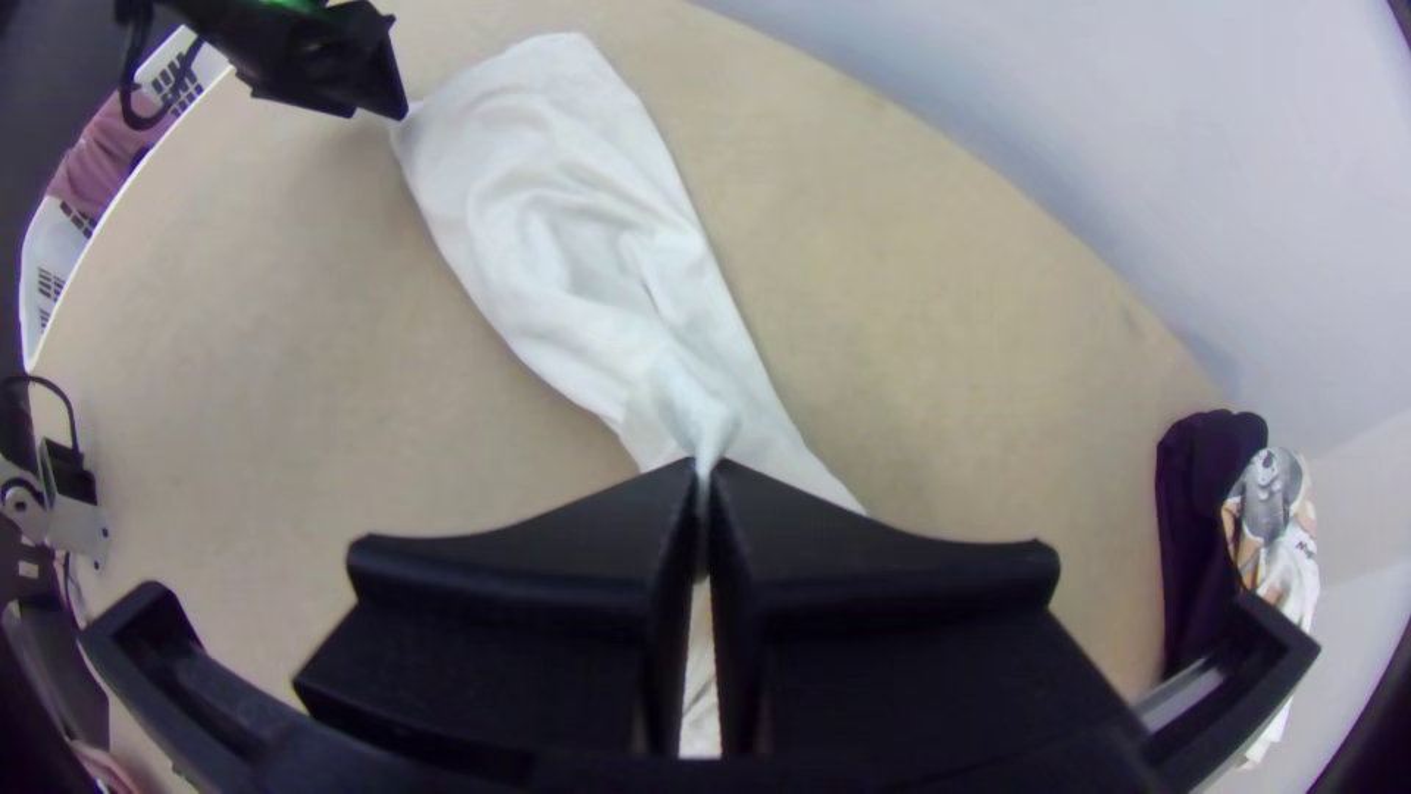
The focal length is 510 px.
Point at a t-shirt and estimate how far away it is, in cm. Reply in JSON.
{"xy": [565, 221], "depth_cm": 25.3}
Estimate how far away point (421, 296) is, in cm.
24.6
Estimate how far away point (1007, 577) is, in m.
0.037
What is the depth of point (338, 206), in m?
0.258
